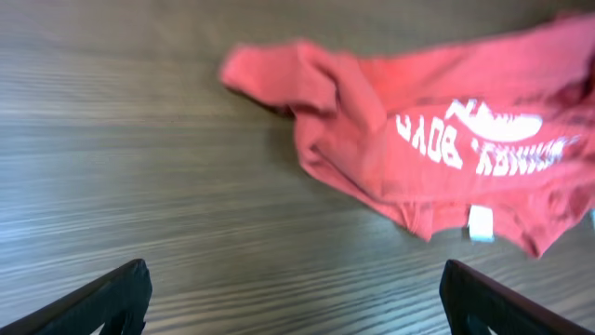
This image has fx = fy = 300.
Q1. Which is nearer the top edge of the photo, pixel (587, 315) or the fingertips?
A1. The fingertips.

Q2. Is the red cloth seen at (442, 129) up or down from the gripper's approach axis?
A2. Down.

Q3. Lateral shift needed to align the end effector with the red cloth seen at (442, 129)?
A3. Right 6.0 in.

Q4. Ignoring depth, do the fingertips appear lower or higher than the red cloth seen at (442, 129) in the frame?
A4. Lower.

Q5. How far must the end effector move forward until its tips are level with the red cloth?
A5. 9.1 in.

